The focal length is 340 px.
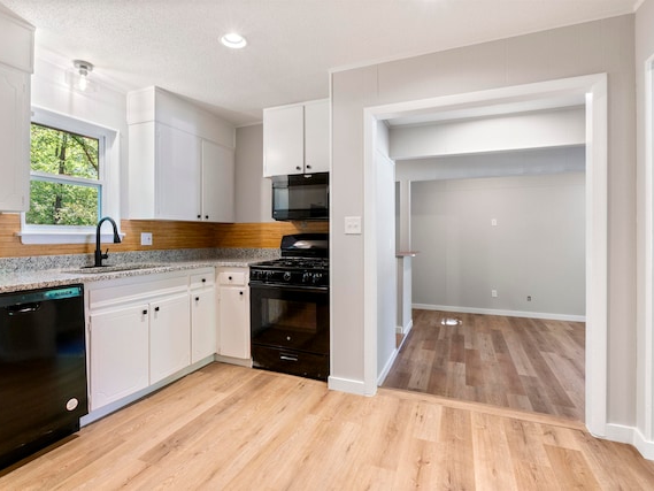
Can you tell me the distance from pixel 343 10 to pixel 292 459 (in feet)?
8.21

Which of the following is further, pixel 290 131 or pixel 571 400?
pixel 290 131

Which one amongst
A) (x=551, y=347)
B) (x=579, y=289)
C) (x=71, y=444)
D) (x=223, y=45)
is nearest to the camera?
(x=71, y=444)

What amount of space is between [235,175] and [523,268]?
14.7 ft

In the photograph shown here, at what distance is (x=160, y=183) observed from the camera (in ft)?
9.89

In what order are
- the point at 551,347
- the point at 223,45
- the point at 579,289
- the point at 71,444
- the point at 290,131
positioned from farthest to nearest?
the point at 579,289, the point at 551,347, the point at 290,131, the point at 223,45, the point at 71,444

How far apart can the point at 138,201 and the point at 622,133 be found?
352cm

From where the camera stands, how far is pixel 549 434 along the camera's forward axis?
6.93ft

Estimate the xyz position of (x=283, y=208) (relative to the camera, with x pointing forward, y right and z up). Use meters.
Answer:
(3.35, -0.43, 0.36)

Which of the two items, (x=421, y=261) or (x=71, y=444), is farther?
(x=421, y=261)

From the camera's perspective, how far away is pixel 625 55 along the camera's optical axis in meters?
2.01

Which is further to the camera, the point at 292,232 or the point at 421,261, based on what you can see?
the point at 421,261

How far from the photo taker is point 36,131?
248 cm

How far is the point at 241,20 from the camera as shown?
79.1 inches

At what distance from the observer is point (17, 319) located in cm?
171

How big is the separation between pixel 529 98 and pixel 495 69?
0.92 ft

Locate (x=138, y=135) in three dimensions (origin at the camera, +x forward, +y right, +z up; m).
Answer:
(3.00, -1.68, 0.98)

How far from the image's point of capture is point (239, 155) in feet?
13.0

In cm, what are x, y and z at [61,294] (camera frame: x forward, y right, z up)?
(190, -151, -28)

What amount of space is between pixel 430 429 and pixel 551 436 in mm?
696

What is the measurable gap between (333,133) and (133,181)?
1.84 m

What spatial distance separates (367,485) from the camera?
1654 millimetres

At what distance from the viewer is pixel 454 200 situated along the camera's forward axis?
5.76m
